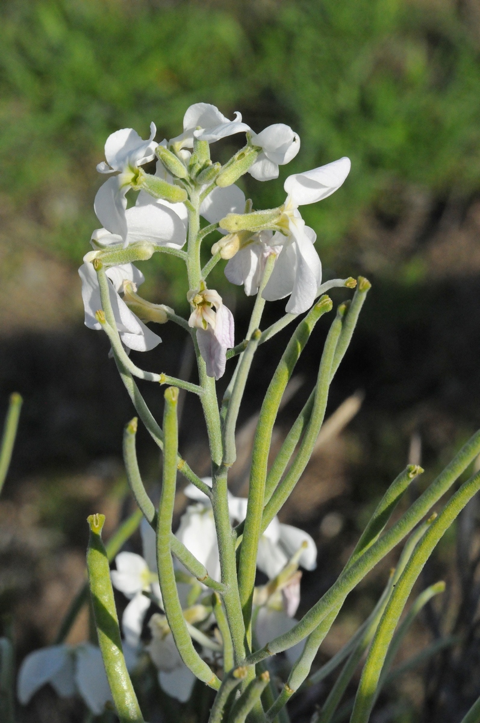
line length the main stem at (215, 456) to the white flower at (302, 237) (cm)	4.1
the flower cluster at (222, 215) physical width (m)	0.051
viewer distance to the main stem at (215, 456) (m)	0.186
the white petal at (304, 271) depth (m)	0.182
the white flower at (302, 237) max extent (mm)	25
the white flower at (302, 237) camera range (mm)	185
